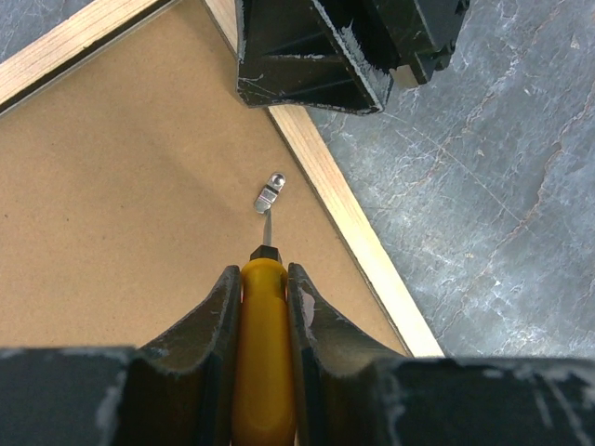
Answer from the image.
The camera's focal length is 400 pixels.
Q1. Pick the farther one: the surface at (145, 361) or the surface at (6, 267).
A1. the surface at (6, 267)

Q2. From this vantage point, how far off is the surface at (468, 43)? Give it in cm.
A2. 21.6 cm

Q3. Find the depth of the surface at (59, 45). Give it in cm.
A3. 17.9 cm

Q4. What's the camera's distance to the surface at (75, 174)? Give it in cm.
A4. 19.8 cm

Q5. How far off is the surface at (6, 267) from the surface at (75, 174)? Give it in cm.
A5. 6.4 cm

Q6. So how far away from us is the surface at (147, 84) in this picture? Give it in cm.
A6. 19.4 cm

